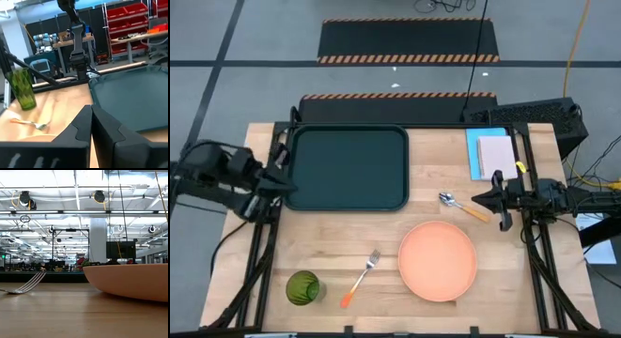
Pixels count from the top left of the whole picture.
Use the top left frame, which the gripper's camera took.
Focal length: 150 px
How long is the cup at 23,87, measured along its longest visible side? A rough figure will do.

It's about 6 inches long.

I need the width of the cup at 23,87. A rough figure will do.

About 3 inches, judging by the image.

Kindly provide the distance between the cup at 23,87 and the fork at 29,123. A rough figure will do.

Somewhere around 5 inches.

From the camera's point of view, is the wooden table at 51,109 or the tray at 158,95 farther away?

The wooden table, I'd say.

